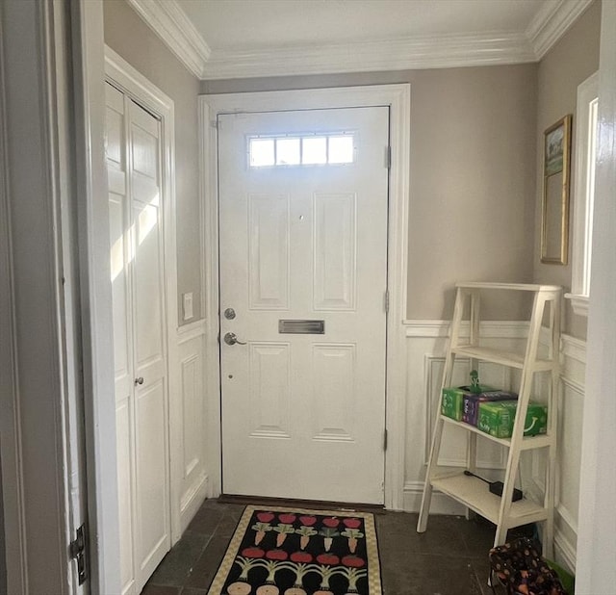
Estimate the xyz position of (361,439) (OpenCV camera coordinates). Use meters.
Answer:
(0.30, 0.79, 2.53)

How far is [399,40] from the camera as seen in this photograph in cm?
227

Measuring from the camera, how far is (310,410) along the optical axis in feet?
8.39

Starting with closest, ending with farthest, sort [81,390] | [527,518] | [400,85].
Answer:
[81,390] < [527,518] < [400,85]

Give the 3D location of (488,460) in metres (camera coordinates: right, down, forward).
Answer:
(0.98, 0.89, 2.46)

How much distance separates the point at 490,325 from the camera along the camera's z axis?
93.9 inches

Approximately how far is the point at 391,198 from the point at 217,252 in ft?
3.27

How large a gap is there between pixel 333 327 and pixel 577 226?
49.2 inches

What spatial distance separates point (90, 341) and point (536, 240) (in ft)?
7.37

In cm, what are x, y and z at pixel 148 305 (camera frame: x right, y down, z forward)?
(-67, 3, 190)

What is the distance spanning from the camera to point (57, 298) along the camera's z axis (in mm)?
635

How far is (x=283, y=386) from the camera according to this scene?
8.42 feet

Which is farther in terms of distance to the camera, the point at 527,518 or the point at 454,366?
the point at 454,366

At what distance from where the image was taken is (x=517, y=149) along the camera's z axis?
232 cm

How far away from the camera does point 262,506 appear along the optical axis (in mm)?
2541

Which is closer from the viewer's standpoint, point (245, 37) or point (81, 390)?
point (81, 390)

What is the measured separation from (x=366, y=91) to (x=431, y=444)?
1.89 meters

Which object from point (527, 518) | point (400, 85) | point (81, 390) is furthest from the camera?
point (400, 85)

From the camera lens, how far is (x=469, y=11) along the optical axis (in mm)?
2035

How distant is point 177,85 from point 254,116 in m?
0.43

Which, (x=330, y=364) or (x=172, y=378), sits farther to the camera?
(x=330, y=364)

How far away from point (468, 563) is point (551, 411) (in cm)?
80

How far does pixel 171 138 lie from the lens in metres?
2.11
